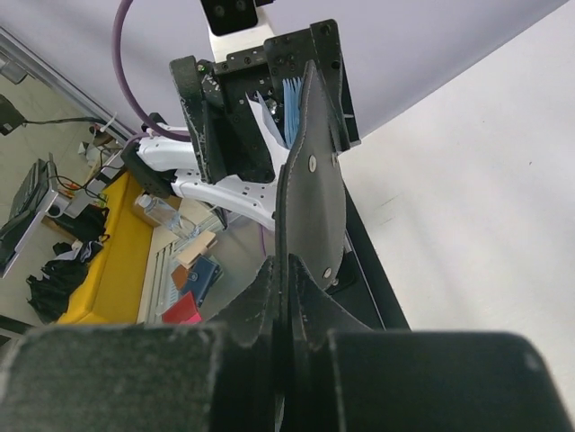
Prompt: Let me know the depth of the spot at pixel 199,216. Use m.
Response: 1.033 m from the camera.

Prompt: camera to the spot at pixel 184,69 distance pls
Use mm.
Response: About 274 mm from the camera.

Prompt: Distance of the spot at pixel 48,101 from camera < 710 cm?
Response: Yes.

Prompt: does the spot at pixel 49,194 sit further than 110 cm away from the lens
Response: No.

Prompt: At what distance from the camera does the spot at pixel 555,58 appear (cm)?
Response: About 60.5 cm.

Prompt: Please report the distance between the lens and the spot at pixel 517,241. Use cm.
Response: It's about 47.7 cm away.

